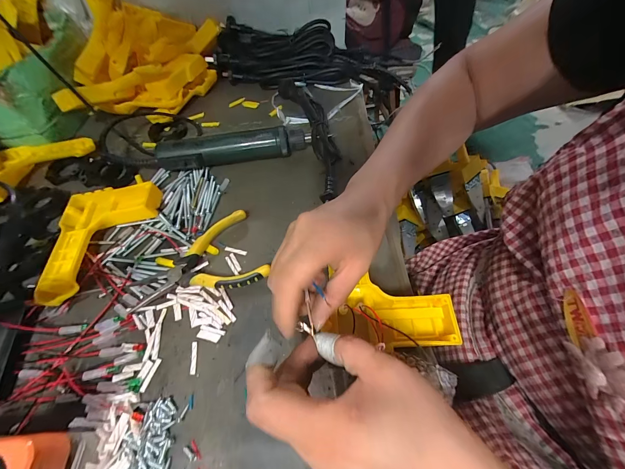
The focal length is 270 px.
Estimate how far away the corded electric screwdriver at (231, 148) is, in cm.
38.9
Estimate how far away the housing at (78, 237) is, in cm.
32.4
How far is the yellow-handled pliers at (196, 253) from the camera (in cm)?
30.0
